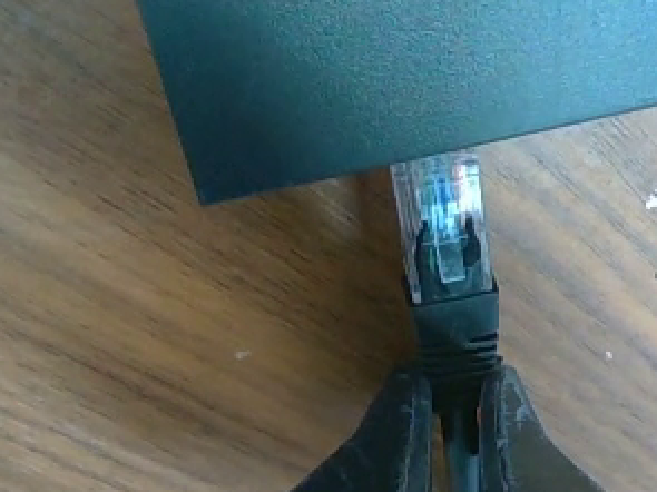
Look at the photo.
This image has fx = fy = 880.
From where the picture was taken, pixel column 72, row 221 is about 0.132 metres away.
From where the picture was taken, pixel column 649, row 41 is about 0.100 metres away.
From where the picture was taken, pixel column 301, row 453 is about 0.156 metres away.
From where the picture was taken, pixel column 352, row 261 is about 0.139 metres away.
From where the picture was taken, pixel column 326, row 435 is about 0.154 metres away.
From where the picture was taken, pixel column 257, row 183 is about 0.105 metres away.
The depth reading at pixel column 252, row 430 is 0.152 metres.
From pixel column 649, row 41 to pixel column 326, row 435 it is 0.088 metres.
